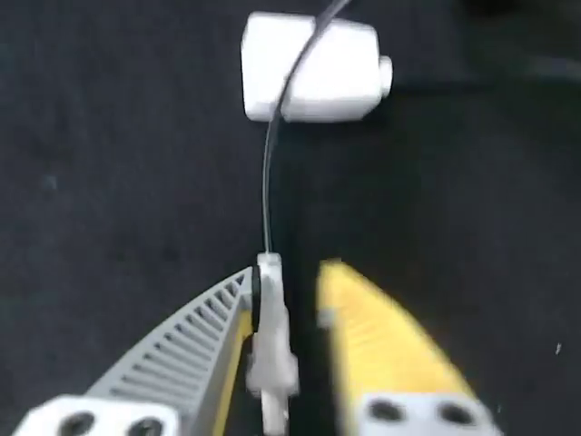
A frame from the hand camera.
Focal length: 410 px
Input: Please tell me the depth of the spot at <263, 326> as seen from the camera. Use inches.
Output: Close to 4.8 inches.
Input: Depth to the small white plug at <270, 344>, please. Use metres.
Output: It's 0.119 metres away.
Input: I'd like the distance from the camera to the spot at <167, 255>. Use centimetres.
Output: It's about 14.9 centimetres away.
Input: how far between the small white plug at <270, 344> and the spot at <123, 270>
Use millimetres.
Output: Best guess: 61 millimetres.
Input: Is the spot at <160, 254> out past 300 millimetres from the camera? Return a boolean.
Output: False
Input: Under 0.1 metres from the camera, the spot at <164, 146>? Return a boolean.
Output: False
